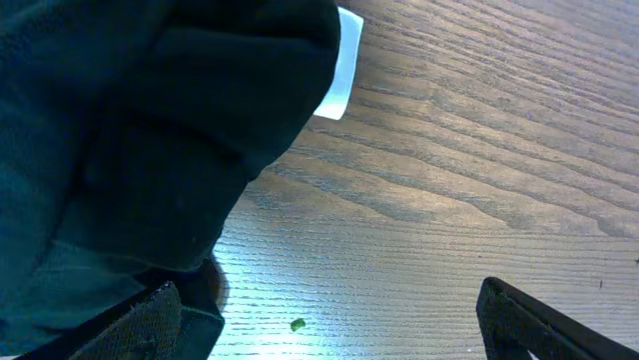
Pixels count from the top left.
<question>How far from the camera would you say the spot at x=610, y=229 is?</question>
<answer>23.5 centimetres</answer>
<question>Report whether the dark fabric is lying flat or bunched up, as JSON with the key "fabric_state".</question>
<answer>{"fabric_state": "bunched up"}</answer>
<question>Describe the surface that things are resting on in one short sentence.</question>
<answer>Things are resting on a brown surface with a visible wood grain.</answer>
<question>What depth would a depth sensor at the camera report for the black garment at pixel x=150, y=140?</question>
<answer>12.2 centimetres</answer>
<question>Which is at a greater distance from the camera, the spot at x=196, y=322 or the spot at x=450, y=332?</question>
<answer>The spot at x=450, y=332</answer>
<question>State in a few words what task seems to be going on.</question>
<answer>Possibly handling or folding cloth</answer>
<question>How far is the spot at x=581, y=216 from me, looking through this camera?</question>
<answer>22.6 centimetres</answer>
